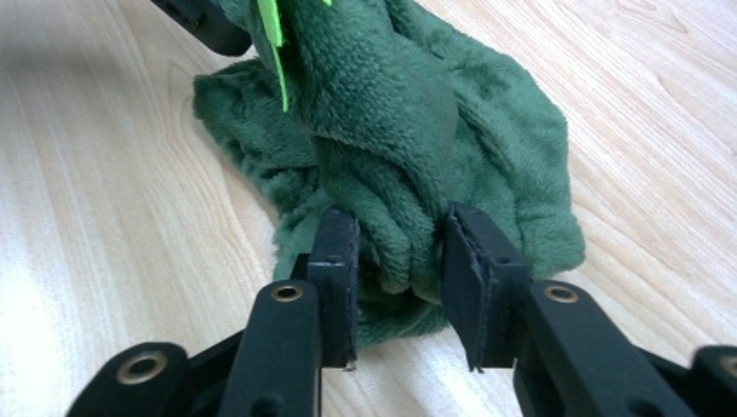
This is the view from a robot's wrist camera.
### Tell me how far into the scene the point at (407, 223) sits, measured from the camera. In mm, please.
92

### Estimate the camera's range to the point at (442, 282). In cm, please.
9.6

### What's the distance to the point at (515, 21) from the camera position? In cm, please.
23.6

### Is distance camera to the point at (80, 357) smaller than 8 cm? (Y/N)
N

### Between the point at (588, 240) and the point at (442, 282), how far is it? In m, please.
0.105

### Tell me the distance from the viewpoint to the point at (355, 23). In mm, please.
86

